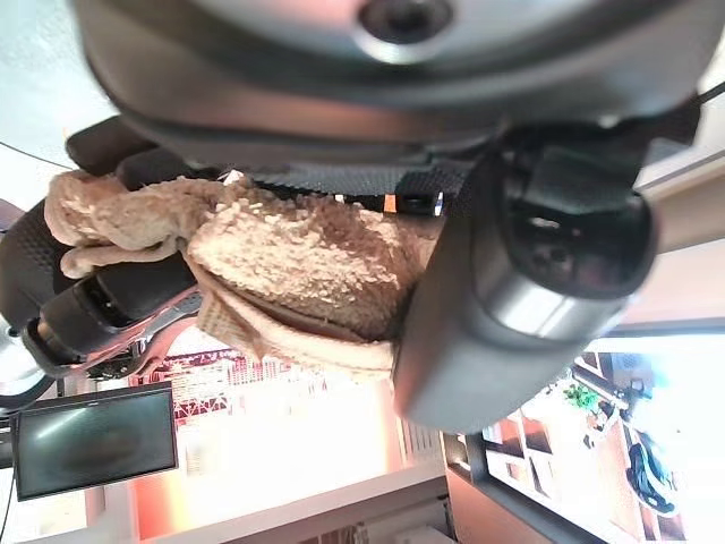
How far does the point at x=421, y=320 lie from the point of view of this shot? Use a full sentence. The image puts the point at x=421, y=320 at a depth of 8.0 cm.
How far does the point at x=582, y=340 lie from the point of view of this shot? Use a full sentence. The image puts the point at x=582, y=340 at a depth of 6.3 cm.
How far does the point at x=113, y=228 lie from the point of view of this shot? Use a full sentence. The image puts the point at x=113, y=228 at a depth of 10.8 cm.
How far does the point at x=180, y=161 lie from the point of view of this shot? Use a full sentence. The image puts the point at x=180, y=161 at a depth of 12.3 cm.
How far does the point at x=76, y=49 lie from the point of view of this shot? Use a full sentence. The image puts the point at x=76, y=49 at a depth of 33.2 cm.
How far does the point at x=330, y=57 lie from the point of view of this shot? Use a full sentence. The image puts the point at x=330, y=57 at a depth of 4.3 cm.
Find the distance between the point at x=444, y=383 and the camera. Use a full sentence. The point at x=444, y=383 has a depth from the camera of 7.9 cm.
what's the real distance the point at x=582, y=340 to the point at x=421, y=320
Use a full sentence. Measured point to point, the point at x=582, y=340 and the point at x=421, y=320 are 3.2 cm apart.
